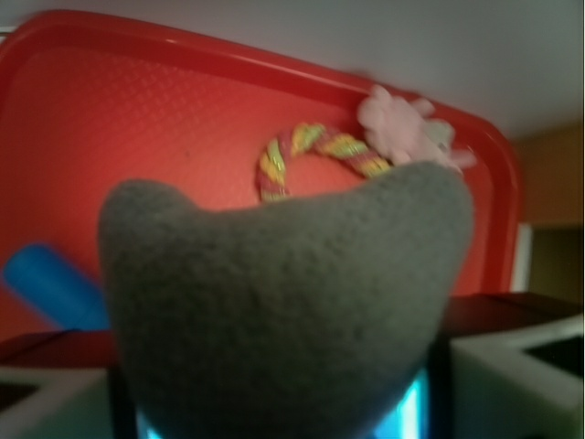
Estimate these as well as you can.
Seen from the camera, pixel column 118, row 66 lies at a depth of 7.3 in.
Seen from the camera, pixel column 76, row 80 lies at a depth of 7.2 in.
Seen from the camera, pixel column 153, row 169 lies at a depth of 7.6 in.
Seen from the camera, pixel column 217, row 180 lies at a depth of 7.8 in.
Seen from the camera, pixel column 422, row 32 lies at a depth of 6.4 in.
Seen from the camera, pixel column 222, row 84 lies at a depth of 7.9 in.
